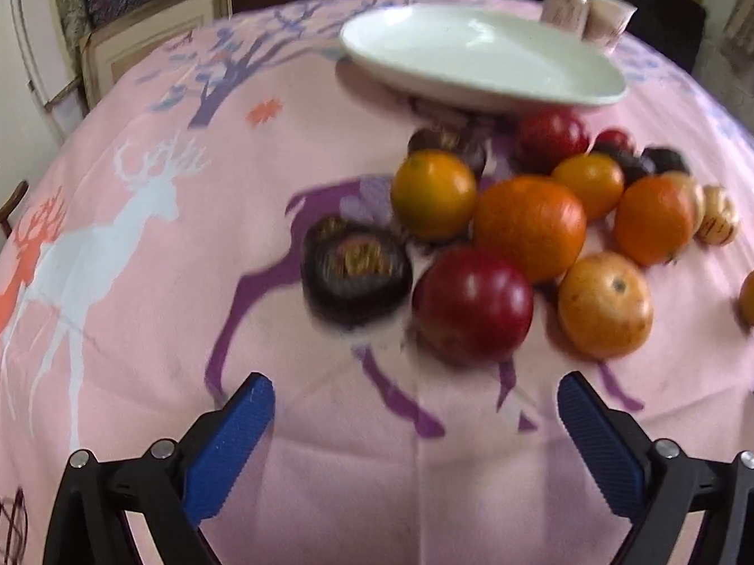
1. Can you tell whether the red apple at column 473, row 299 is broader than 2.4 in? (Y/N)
N
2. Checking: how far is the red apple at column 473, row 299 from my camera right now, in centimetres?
10.4 cm
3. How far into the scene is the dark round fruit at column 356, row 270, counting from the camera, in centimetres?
12.5 cm
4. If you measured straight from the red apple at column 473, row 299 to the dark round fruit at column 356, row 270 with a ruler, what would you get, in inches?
1.8 in
